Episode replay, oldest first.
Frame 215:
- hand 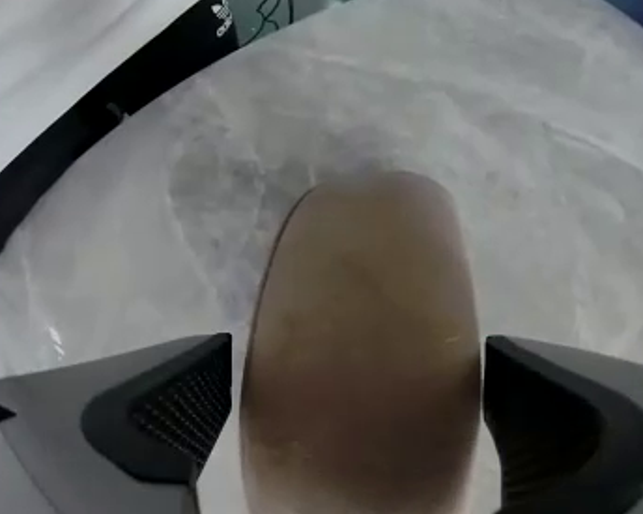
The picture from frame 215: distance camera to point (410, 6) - 18.0 cm.
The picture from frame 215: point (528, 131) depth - 14.2 cm.
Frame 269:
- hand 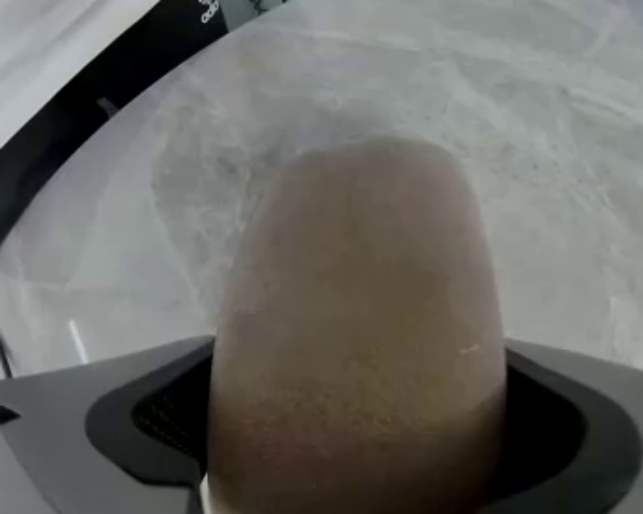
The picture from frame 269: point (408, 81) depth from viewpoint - 13.1 cm.
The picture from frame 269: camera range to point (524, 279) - 10.3 cm.
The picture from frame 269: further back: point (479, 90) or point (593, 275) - Point (479, 90).
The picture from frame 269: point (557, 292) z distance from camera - 9.9 cm.
